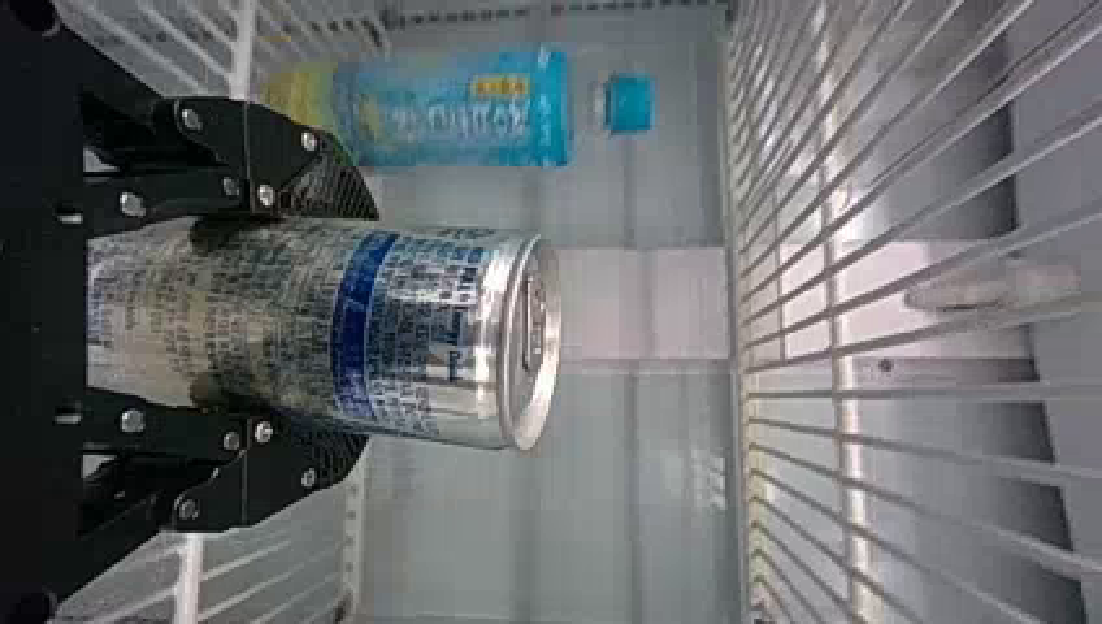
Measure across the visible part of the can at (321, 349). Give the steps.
Actual span ≈ 4.9 cm
Opposite edges: (316, 423), (330, 218)
Span in the image = √((330 - 316)² + (423 - 218)²) = 205 px
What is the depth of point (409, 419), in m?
0.125
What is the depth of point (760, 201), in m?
0.352
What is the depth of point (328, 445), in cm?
15.2
